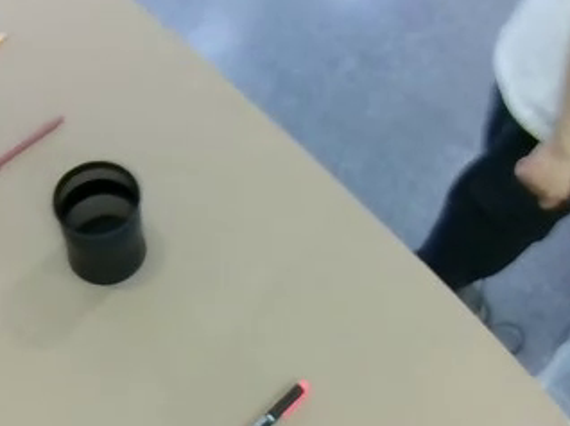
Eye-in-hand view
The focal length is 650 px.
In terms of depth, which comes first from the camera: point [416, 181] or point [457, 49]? point [416, 181]
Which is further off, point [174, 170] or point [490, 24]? point [490, 24]
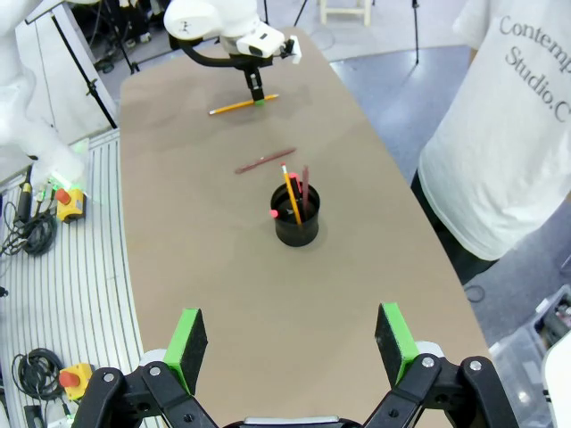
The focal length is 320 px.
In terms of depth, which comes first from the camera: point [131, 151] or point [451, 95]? point [131, 151]
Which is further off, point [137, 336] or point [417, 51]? point [417, 51]
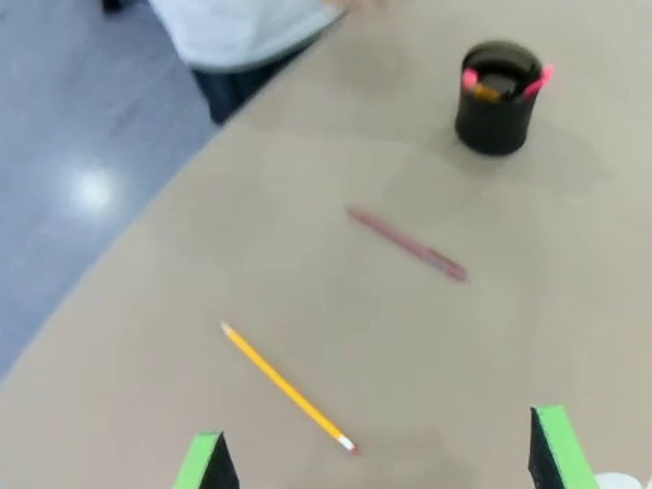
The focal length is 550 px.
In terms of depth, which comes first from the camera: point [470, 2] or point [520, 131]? point [520, 131]
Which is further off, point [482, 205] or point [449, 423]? point [482, 205]
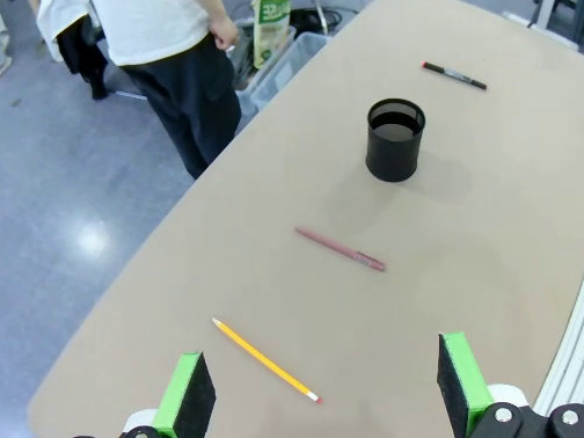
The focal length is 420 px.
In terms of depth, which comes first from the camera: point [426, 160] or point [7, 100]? point [426, 160]
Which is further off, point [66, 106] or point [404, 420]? point [66, 106]
